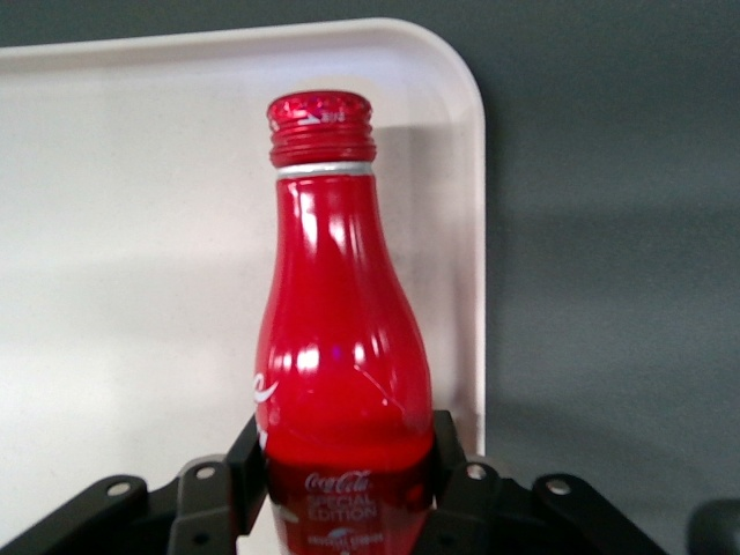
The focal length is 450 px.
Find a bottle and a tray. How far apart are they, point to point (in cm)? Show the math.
Bottle: pixel (342, 390), depth ≈ 10.6 cm
Tray: pixel (137, 174), depth ≈ 16.8 cm
Offset in the image plane ≈ 10.6 cm
Depth offset = 16.8 − 10.6 = 6.2 cm
Total distance = √(offset in the image plane² + depth offset²) = √(10.6² + 6.2²) = 12.3 cm
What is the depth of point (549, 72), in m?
0.150
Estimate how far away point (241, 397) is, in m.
0.176
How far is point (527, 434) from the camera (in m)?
0.168
